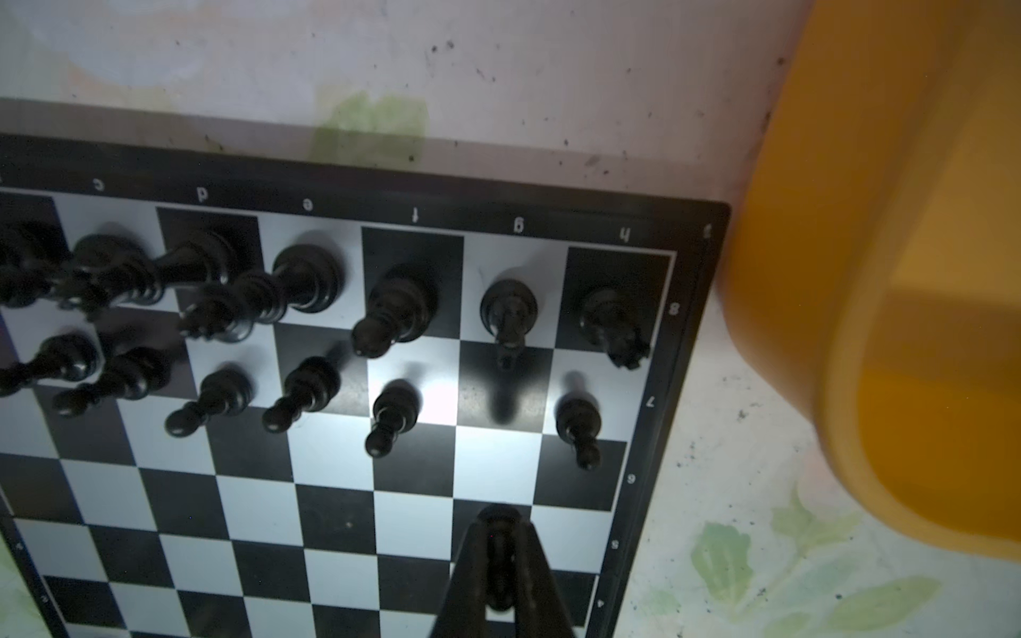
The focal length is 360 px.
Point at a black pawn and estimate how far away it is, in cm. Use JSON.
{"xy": [314, 379], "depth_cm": 12.1}
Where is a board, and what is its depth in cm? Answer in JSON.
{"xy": [235, 530], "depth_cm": 15.2}
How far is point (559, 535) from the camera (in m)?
0.147
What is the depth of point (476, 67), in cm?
10.8
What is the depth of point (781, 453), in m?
0.150
